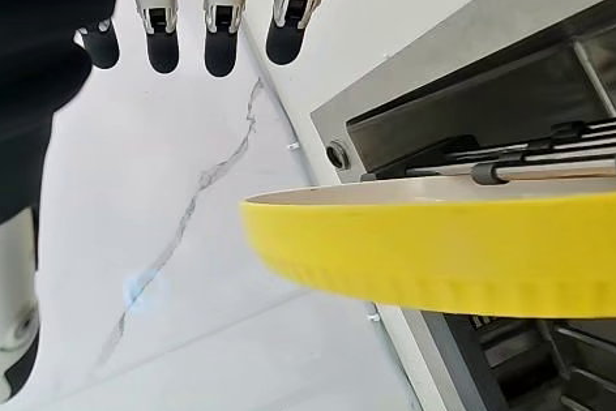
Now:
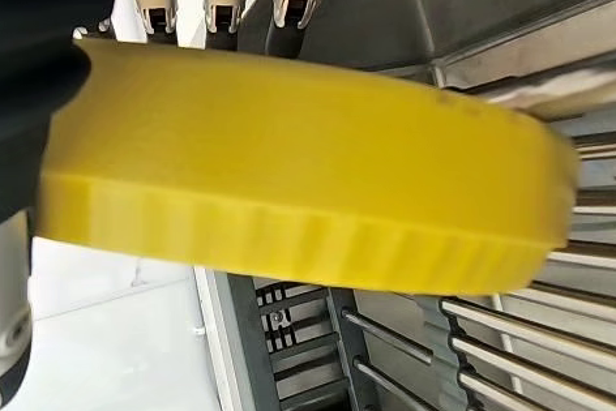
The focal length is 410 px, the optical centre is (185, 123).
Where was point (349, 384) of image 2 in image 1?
[551, 346]
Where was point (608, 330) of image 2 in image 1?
out of view
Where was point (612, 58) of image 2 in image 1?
out of view
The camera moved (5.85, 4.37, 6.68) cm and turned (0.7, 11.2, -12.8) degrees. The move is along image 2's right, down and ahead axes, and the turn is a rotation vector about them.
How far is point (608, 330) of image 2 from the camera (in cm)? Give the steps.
Same point in image 1: out of view, so can't triangulate
Estimated depth ≈ 14.5 cm
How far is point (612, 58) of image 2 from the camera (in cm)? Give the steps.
Same point in image 1: out of view, so can't triangulate
Estimated depth ≈ 10.5 cm
